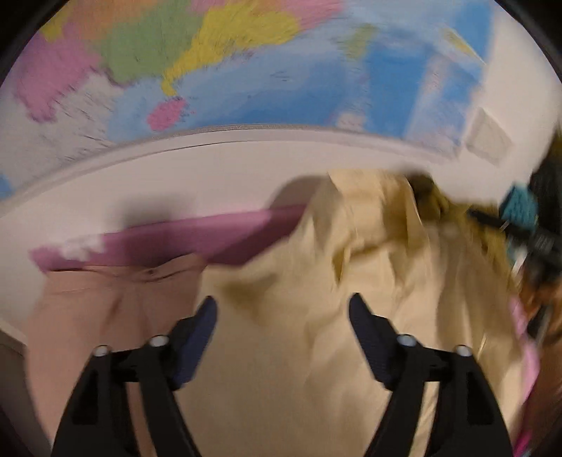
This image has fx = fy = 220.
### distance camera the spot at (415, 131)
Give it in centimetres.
The depth is 22.0 cm.

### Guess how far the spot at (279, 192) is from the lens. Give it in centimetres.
27.5 cm from the camera.

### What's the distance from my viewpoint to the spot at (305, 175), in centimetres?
Its depth is about 26.1 cm.

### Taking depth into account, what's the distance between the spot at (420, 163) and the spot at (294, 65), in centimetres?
About 24.4 cm, straight-line.

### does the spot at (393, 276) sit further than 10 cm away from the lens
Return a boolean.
True

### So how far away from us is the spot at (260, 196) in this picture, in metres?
Somewhere near 0.273 m.

